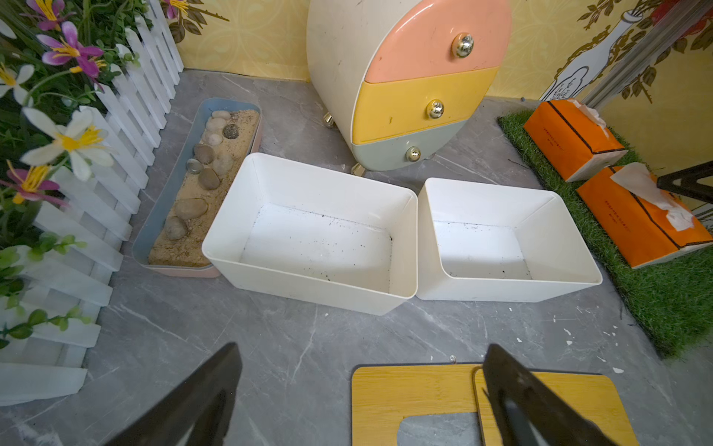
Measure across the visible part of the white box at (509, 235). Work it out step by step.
Physical size ≈ 14.9 cm
Endpoints: (508, 300), (511, 187)
Size in pixels = √((511 − 508)² + (300 − 187)²) = 113 px
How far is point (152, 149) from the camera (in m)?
0.372
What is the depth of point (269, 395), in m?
0.260
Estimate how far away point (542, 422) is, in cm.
6.3
